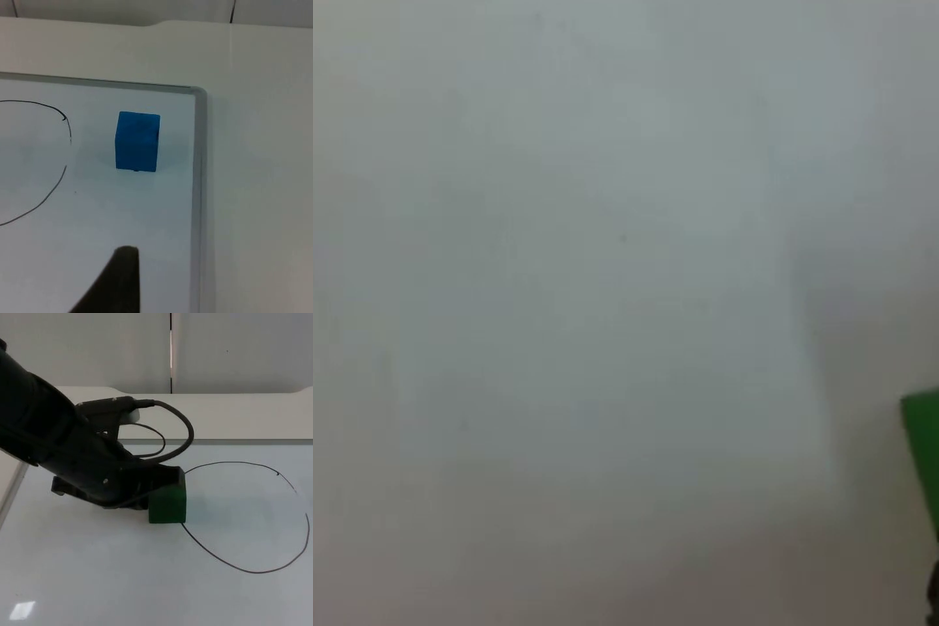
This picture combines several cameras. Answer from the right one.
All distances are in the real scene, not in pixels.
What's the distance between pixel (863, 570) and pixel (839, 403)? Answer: Going straight from pixel (863, 570) to pixel (839, 403) covers 0.8 inches.
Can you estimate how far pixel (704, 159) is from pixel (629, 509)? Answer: The estimated distance from pixel (704, 159) to pixel (629, 509) is 1.9 inches.
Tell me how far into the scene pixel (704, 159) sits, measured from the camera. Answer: Pixel (704, 159) is at a depth of 5.7 inches.
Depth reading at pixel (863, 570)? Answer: Pixel (863, 570) sits 5.5 inches from the camera.
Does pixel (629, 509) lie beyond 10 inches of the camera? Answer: Nope.
